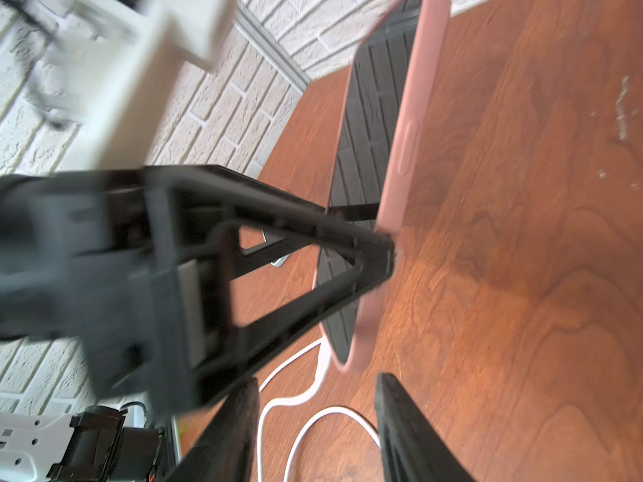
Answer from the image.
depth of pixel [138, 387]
around 7.6 cm

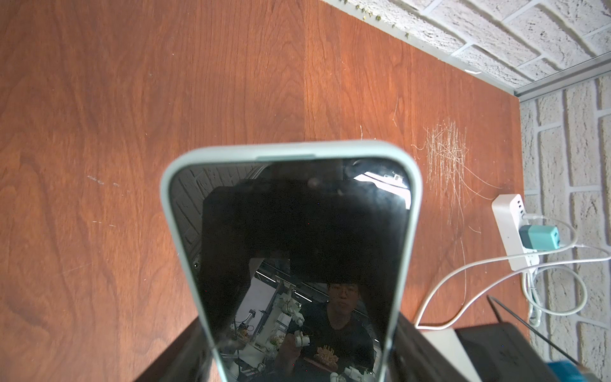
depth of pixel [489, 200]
around 45.1 cm

